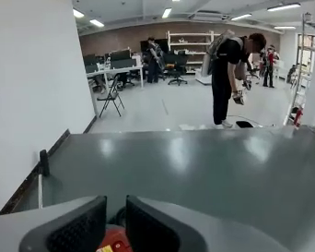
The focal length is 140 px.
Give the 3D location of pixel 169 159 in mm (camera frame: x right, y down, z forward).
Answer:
(106, 288, 1225)

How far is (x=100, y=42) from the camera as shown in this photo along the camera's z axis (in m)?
5.354

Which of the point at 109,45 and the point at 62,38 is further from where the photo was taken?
the point at 109,45

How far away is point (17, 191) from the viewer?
0.665m

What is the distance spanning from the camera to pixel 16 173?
686 mm

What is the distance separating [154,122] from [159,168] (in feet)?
4.636

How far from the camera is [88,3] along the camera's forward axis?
2924 millimetres

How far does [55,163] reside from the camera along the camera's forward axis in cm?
107.4

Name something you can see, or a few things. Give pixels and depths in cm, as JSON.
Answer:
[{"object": "dark floor", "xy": [209, 163], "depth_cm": 119.7}]

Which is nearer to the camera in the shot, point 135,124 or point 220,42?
point 220,42

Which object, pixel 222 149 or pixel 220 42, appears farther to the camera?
pixel 220 42

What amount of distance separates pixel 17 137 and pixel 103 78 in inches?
173.35

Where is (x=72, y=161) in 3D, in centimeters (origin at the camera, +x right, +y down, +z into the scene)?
(-79.1, 34.0, 112.0)

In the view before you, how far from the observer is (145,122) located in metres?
2.478

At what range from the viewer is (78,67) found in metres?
1.944

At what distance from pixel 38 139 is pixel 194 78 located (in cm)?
623.0

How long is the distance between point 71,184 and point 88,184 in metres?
0.149

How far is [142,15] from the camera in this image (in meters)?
4.856
